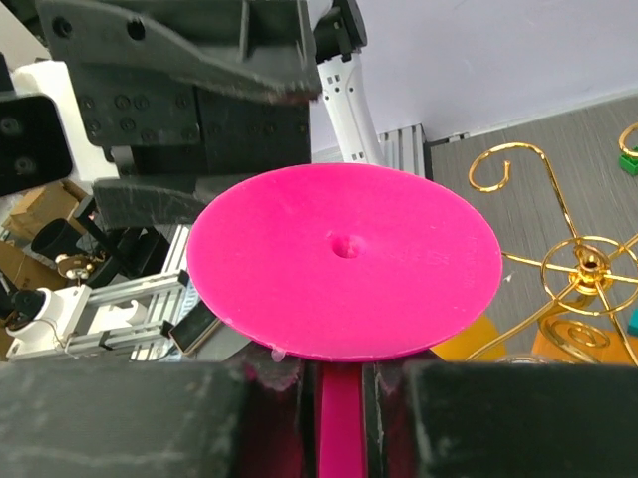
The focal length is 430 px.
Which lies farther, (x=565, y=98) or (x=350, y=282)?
(x=565, y=98)

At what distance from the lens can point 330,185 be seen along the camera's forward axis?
12.1cm

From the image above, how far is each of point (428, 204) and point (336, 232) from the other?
0.03 metres

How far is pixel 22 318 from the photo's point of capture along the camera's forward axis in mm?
927

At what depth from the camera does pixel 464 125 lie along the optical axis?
2.882 feet

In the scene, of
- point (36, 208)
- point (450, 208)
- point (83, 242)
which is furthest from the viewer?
point (36, 208)

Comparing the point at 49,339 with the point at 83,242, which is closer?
the point at 49,339

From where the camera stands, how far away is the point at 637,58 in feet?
2.35

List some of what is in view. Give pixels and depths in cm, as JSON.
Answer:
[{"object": "stem", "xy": [341, 438], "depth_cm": 8.4}, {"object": "rack", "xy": [585, 269], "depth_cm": 25.0}]

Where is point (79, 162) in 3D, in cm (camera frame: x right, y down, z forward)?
(-11.2, -3.6, 21.0)

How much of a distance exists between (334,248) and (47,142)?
16.8 cm

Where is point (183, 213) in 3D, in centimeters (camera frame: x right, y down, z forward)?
(-5.7, -1.1, 18.8)

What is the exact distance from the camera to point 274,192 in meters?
0.12

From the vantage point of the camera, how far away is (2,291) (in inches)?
35.28

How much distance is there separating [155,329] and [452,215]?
82.6 cm

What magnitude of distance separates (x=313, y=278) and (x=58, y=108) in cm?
17.4

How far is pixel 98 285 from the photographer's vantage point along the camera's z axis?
1.37 m

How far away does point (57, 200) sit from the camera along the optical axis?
9.401 ft
